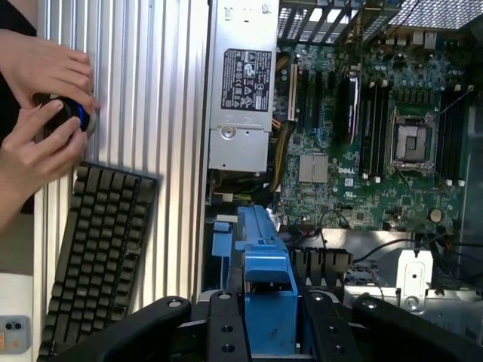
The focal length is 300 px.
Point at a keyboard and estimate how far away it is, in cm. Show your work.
Location: (99, 250)
Edge pixels: (59, 260), (135, 278)
Size in the image = √((135 − 59)² + (278 − 260)²) = 78 px
True size ≈ 12.0 cm
Distance from the camera = focal length × true size ÷ size in the image = 300 × 12.0 ÷ 78 = 46.2 cm
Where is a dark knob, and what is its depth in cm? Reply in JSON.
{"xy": [70, 112], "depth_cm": 43.6}
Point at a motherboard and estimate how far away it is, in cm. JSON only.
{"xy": [377, 144], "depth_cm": 45.9}
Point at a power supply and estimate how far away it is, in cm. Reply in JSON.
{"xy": [240, 90], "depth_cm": 31.6}
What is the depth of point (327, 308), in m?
0.099
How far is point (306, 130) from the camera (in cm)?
46.8
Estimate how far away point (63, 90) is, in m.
0.432
